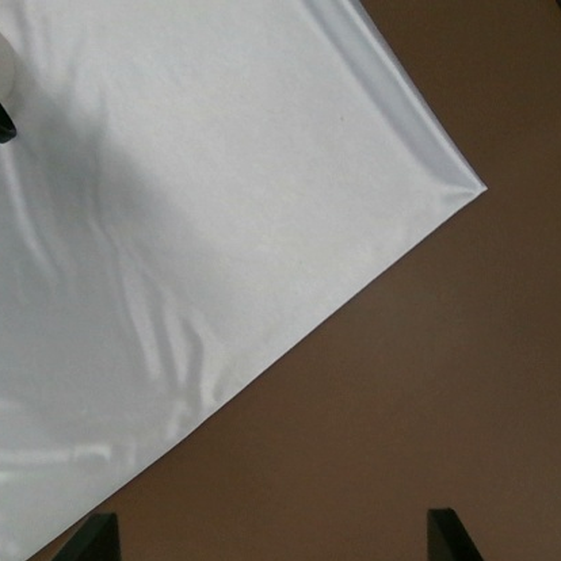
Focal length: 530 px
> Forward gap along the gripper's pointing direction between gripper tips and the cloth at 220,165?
The cloth at 220,165: 15.2 in.
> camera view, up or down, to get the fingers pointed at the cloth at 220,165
The gripper should go up.
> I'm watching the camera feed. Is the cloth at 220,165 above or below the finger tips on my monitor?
The cloth at 220,165 appears above the finger tips in the camera image.
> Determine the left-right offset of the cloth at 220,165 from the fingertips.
I'd say 3.0 in left.
